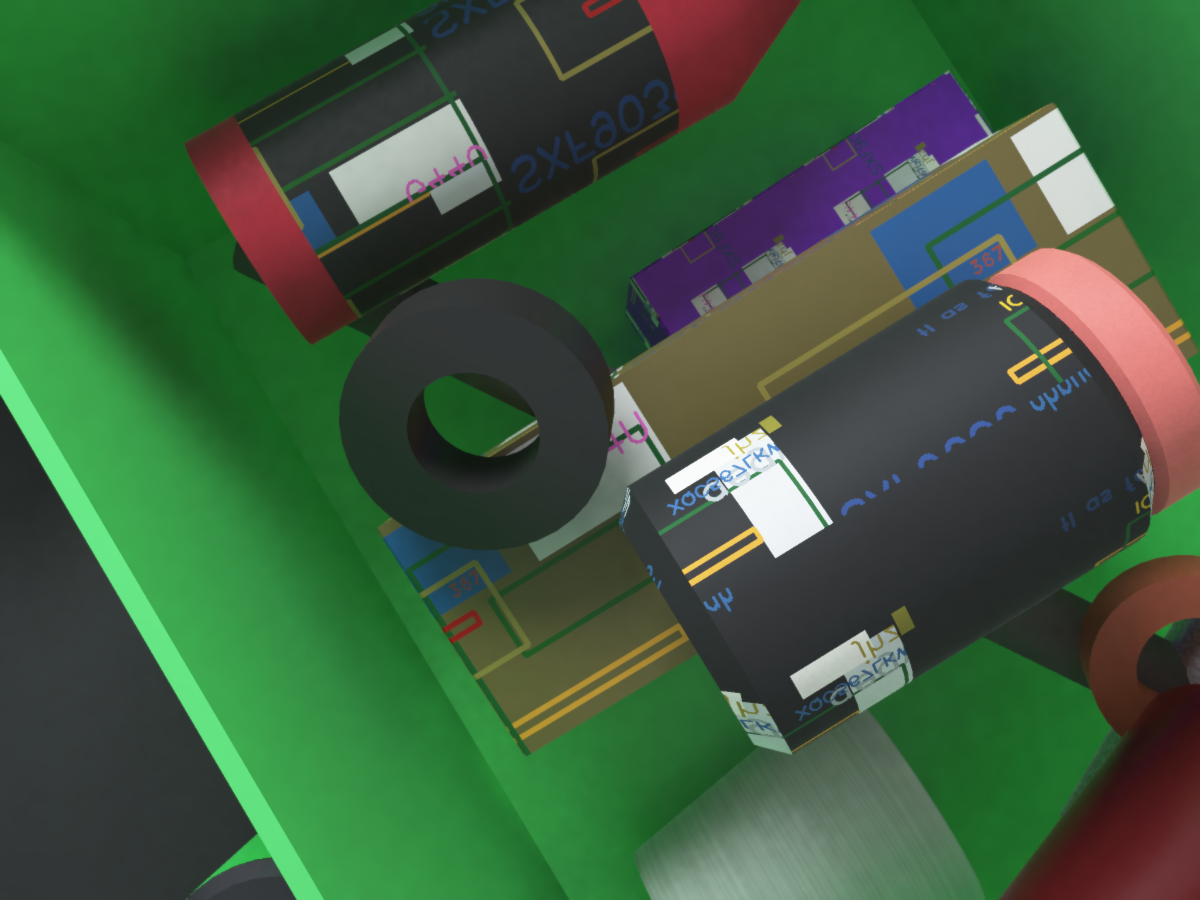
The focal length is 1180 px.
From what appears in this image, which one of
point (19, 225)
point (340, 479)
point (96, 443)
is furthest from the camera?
point (340, 479)

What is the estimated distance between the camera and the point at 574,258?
1.482ft

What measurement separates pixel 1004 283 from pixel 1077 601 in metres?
0.14

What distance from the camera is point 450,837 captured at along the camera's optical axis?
0.33 m

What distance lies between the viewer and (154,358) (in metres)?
0.33

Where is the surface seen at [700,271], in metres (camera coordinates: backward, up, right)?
(-0.381, 0.058, 0.032)

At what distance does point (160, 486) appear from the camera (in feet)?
0.90

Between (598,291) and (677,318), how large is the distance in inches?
3.03

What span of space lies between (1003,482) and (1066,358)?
28mm

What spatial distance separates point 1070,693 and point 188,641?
1.097 ft

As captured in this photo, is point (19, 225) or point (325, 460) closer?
point (19, 225)

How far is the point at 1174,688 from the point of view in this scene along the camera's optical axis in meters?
0.32

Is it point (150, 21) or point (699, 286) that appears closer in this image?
point (150, 21)

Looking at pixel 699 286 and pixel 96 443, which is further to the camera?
pixel 699 286

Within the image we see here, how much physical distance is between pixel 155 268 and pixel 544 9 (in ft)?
0.56

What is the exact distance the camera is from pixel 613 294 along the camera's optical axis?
0.45 meters

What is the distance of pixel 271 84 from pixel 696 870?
0.28m

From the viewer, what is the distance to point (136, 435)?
278 mm

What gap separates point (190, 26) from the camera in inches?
12.35

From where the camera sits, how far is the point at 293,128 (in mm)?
301

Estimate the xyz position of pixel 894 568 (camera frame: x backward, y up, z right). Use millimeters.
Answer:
(-235, -24, 59)

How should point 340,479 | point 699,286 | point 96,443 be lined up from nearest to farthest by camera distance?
1. point 96,443
2. point 699,286
3. point 340,479

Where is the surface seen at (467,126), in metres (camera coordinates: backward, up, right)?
(-0.303, 0.083, -0.034)
